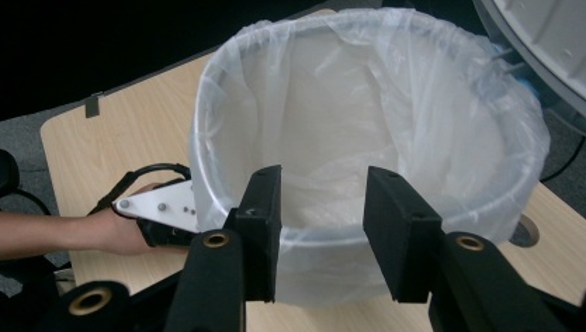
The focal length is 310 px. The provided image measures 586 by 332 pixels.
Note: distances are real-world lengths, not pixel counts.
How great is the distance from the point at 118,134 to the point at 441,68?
0.47 m

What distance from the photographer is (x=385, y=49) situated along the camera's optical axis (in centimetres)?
25.0

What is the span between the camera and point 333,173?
1.167 ft

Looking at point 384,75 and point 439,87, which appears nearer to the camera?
point 439,87

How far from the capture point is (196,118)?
0.630ft

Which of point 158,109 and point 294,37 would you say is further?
point 158,109

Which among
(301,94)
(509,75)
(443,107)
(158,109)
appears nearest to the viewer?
(509,75)

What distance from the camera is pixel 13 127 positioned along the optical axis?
52.98 inches

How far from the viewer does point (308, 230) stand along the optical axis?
15.4cm

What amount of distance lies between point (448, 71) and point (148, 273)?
39.2 centimetres

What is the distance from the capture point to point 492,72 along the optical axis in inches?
7.83

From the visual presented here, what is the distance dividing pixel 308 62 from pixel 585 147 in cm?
158.9

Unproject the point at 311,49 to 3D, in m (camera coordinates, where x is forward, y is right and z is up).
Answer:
(0.257, 0.015, 0.097)

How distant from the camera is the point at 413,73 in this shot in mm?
252

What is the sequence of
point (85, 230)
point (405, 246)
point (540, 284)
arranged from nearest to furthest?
point (405, 246)
point (85, 230)
point (540, 284)

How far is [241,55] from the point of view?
23.3cm

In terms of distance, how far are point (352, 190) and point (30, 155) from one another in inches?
59.02

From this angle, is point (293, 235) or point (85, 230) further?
point (85, 230)

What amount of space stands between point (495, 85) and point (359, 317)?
0.28 m

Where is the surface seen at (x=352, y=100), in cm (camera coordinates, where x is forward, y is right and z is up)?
(31.2, 6.0, 6.7)

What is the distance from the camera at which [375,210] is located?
9.5cm

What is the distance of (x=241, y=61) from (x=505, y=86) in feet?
0.60

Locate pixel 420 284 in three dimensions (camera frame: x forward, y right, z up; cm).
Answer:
(7.6, 3.2, -3.0)
